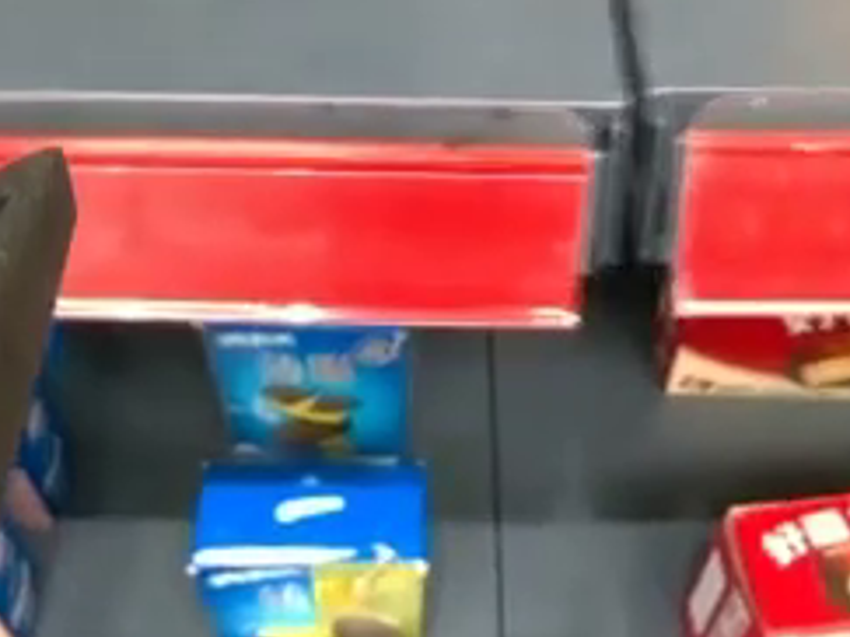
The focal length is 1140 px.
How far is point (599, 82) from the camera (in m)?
0.237
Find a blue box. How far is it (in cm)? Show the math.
Location: (306, 565)
Opposite edges: (190, 565), (428, 565)
Size in pixels = 428 - 190 = 238 px
Physical size: about 9.8 cm
Depth = focal length * physical size / size in pixels = 1140 * 9.8 / 238 = 46.9 cm
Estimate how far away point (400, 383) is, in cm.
55.1
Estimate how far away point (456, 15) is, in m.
0.250
